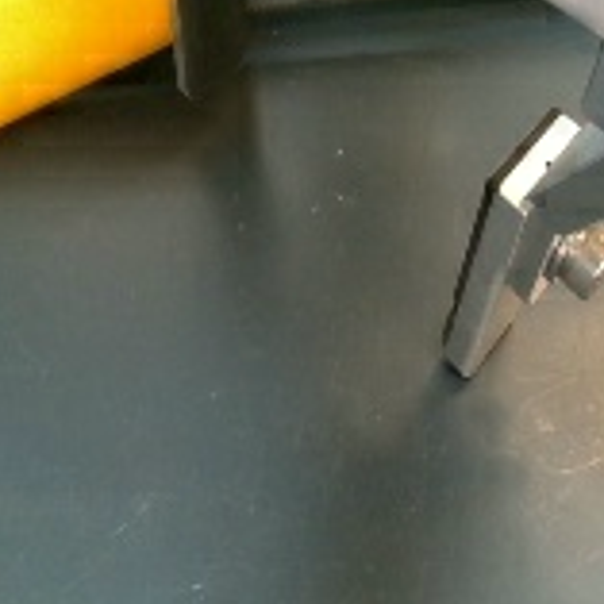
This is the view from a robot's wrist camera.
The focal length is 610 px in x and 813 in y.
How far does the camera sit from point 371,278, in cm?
14.6

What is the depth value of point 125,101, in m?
0.186

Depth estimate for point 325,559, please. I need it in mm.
115

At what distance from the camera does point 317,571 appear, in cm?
11.4

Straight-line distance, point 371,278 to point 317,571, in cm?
5.5

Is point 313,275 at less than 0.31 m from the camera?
Yes

